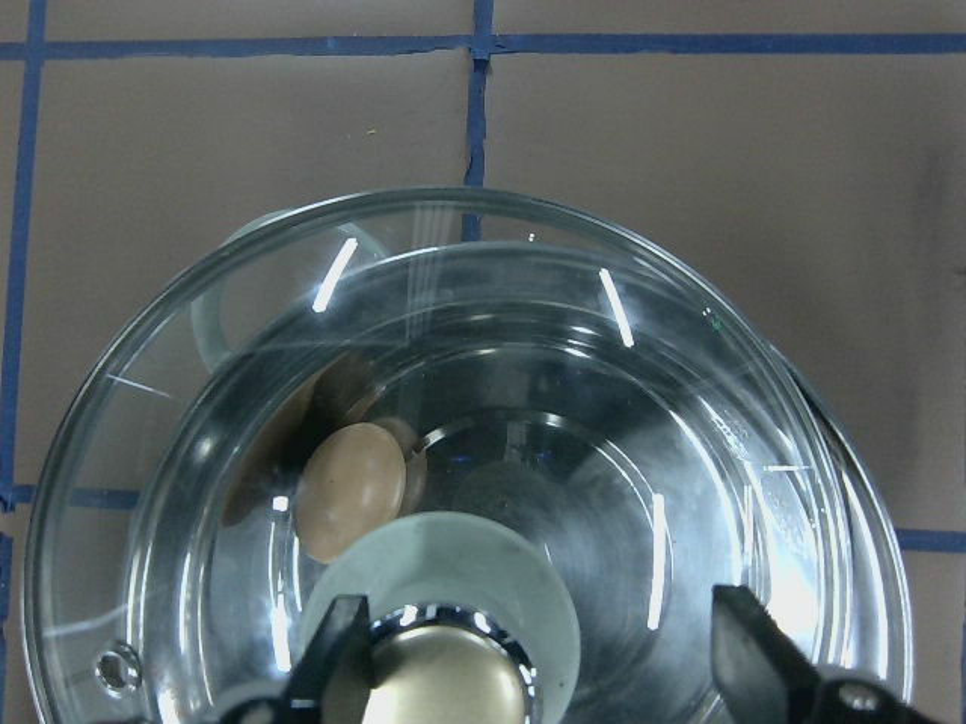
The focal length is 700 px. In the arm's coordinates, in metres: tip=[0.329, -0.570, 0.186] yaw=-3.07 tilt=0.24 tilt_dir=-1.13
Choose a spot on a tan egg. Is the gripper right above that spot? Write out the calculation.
Tan egg: at (353, 478)
Spot straight below the gripper: (538, 600)
Error right in the picture ≈ -0.074 m
Error up in the picture ≈ 0.025 m
Picture right, in the arm's axes = (cos(yaw), sin(yaw)) = (cos(-3.07), sin(-3.07)) = (-0.997, -0.072)
Picture up, in the arm's axes = (-sin(yaw), cos(yaw)) = (0.072, -0.997)
Move = error right × picture right + error up × picture up = -0.074 × (-0.997, -0.072) + 0.025 × (0.072, -0.997) = (0.076, -0.020) m
New position = tip + move = (0.329, -0.570) + (0.076, -0.020) = (0.405, -0.590) m
Length of the move = √(0.076² + (-0.020)²) = 0.079 m
Lined up (within 0.02 m)? 0.079 ≥ 0.02, so no
